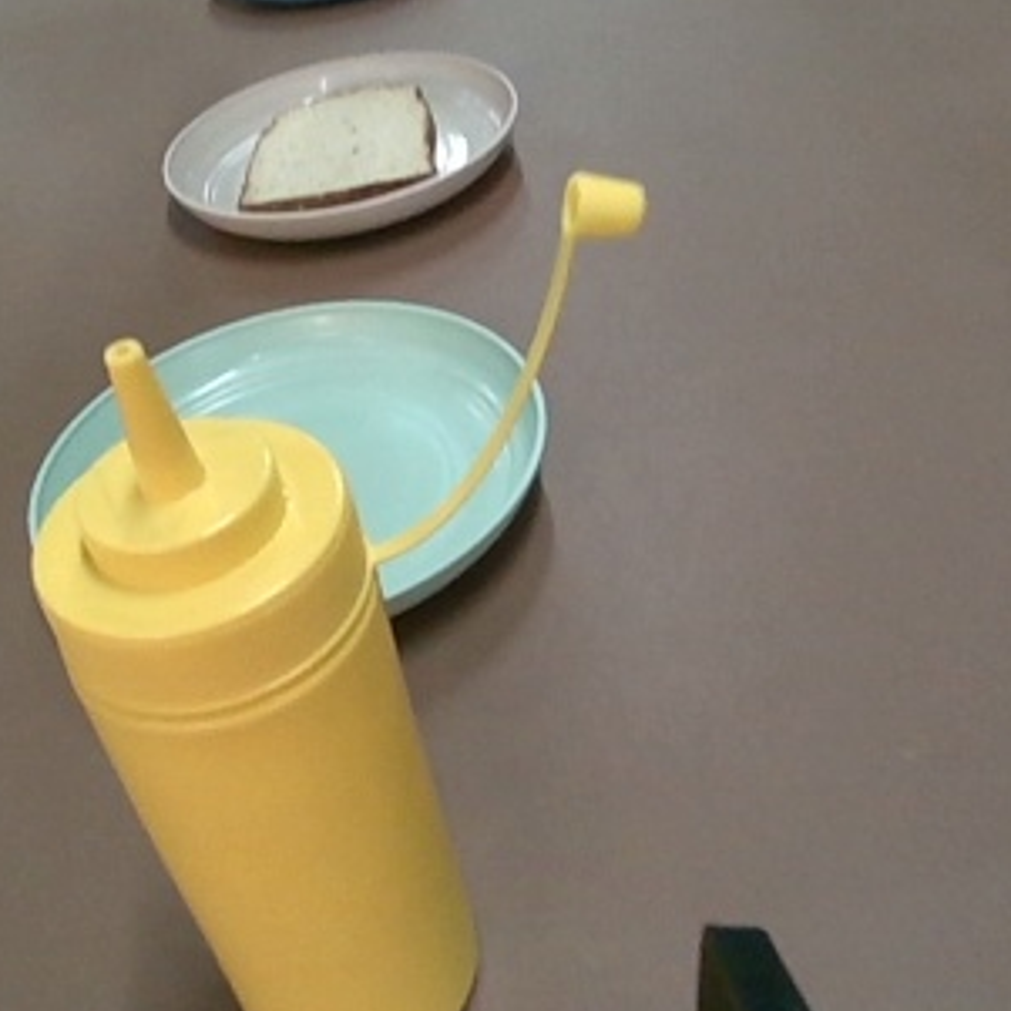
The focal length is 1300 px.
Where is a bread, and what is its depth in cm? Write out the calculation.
Location: (364, 139)
Edges: (245, 171), (434, 124)
Apparent size = √((434 − 245)² + (171 − 124)²) = 195 px
True size ≈ 10.7 cm
Distance from the camera = focal length × true size ÷ apparent size = 1300 × 10.7 ÷ 195 = 71.3 cm
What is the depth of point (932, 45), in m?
0.722
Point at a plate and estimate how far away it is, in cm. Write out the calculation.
Location: (468, 95)
Edges: (166, 183), (515, 113)
Apparent size = √((515 − 166)² + (183 − 113)²) = 356 px
True size ≈ 19.4 cm
Distance from the camera = focal length × true size ÷ apparent size = 1300 × 19.4 ÷ 356 = 70.8 cm
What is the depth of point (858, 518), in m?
0.446
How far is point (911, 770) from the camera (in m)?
0.364
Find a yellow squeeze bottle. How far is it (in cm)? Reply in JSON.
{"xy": [209, 592], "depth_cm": 22.2}
